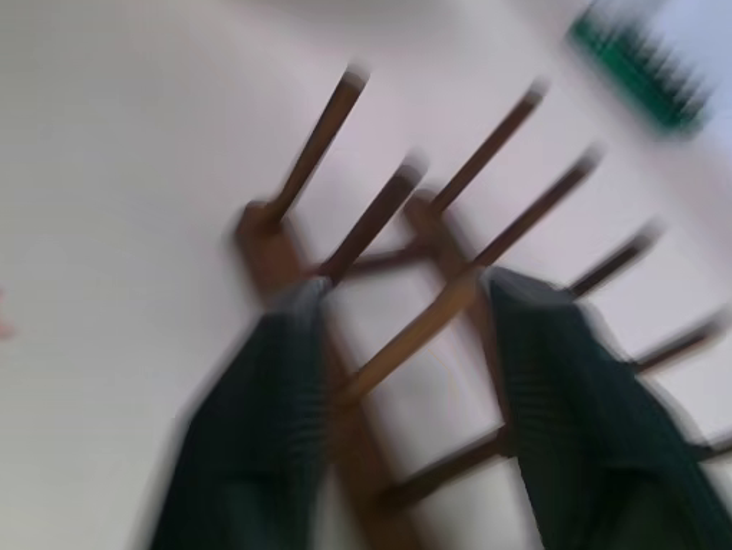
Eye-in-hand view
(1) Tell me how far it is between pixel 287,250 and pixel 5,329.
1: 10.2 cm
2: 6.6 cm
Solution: 1
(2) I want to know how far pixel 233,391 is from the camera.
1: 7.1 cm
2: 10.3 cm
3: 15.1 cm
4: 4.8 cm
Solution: 1
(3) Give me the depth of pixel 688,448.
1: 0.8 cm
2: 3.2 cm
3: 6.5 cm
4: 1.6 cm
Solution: 3
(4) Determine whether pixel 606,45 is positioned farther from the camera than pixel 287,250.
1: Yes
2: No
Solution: 1
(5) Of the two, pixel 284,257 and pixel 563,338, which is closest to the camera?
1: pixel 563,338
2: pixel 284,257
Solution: 1
